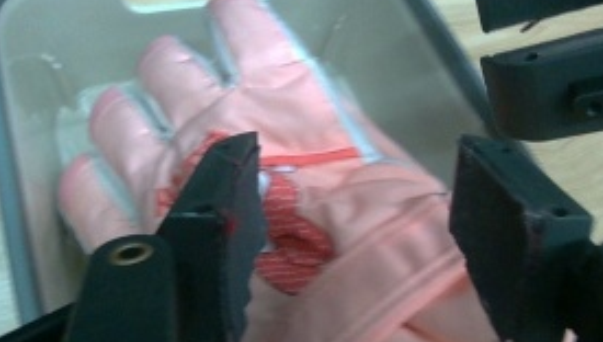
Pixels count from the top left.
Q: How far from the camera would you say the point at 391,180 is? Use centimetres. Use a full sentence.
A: The point at 391,180 lies at roughly 13 cm from the camera.
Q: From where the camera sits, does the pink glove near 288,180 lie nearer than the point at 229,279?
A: nope
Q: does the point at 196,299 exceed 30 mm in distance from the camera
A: yep
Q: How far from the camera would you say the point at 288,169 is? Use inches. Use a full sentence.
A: Seen from the camera, the point at 288,169 lies at a depth of 6 in.
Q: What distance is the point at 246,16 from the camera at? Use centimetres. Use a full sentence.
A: The estimated depth of the point at 246,16 from the camera is 17 cm.
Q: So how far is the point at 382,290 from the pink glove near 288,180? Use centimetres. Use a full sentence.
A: The direct distance between the point at 382,290 and the pink glove near 288,180 works out to 4 cm.
